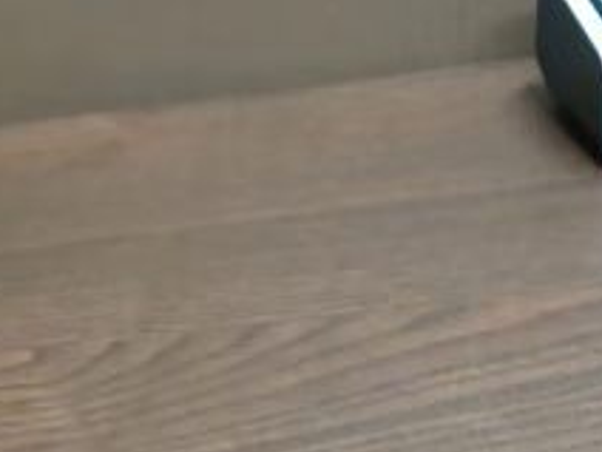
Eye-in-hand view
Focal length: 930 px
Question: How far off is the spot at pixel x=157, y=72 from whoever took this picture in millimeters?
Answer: 622 mm.

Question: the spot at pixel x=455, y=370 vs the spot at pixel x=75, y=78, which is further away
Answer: The spot at pixel x=75, y=78.

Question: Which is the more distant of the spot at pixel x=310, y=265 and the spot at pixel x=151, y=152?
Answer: The spot at pixel x=151, y=152.

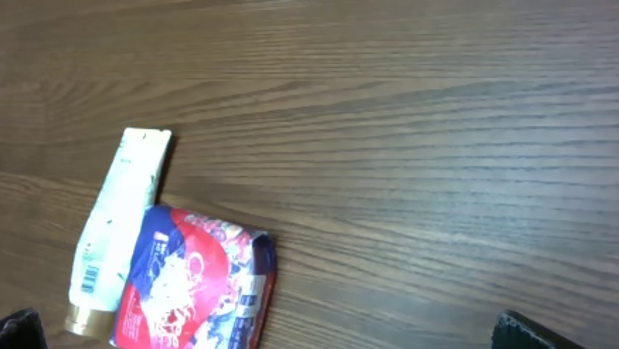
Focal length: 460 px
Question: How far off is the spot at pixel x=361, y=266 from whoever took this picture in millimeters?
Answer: 383 mm.

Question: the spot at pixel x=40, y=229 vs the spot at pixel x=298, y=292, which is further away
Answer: The spot at pixel x=40, y=229.

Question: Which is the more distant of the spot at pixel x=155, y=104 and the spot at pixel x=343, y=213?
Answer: The spot at pixel x=155, y=104.

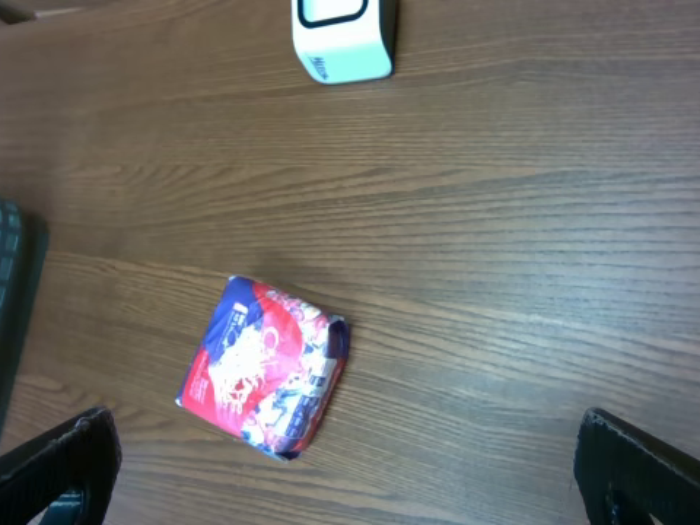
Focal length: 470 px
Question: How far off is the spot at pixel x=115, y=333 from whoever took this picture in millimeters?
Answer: 559 mm.

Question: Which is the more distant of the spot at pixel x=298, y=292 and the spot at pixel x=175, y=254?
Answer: The spot at pixel x=175, y=254.

